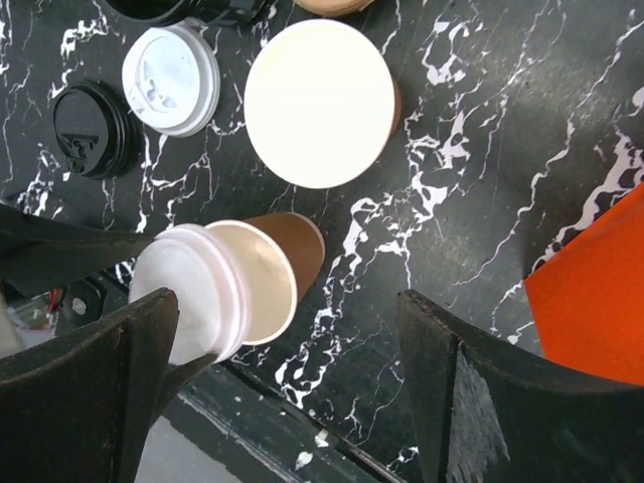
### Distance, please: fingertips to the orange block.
160 mm

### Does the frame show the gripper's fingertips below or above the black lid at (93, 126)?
Below

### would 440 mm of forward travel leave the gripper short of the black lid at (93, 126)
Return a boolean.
False

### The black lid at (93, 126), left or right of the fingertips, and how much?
Left 182 mm

